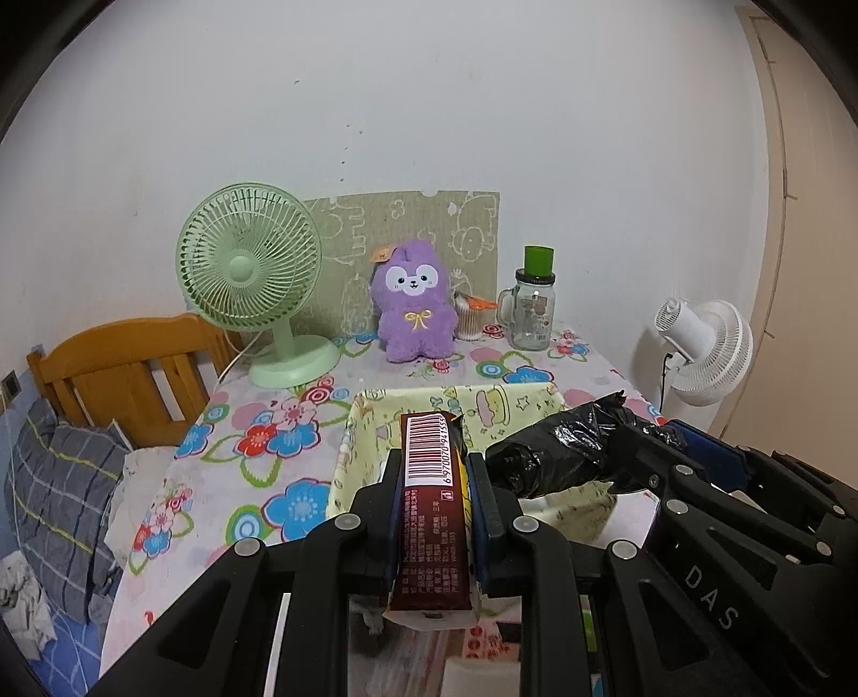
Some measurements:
**In the wrist camera image, does the purple plush toy need to be moved right or left to be at the green fan?**
Left.

**Locate the green fan first; is the green lid on its left or right side in the image?**
Right.

**Along the camera's depth axis, is the purple plush toy farther or closer than the green fan?**
Farther.

**Does the purple plush toy exceed the width that fits between gripper fingers opened to 8 inches? Answer yes or no.**
No.

**In this wrist-camera image, is the green lid closer to the camera than the green fan or farther from it?**
Farther.

